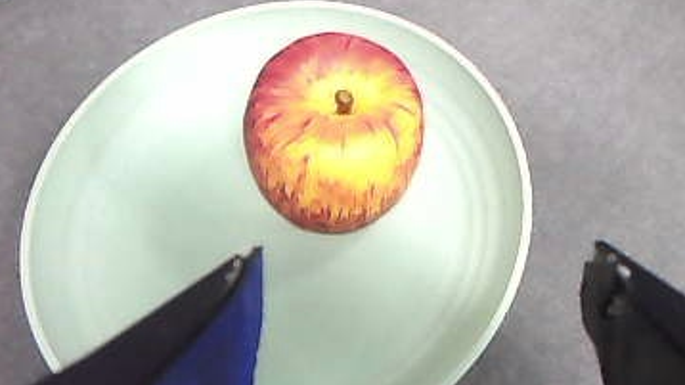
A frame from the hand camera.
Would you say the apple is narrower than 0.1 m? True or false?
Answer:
True
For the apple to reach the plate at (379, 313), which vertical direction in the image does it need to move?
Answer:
Down
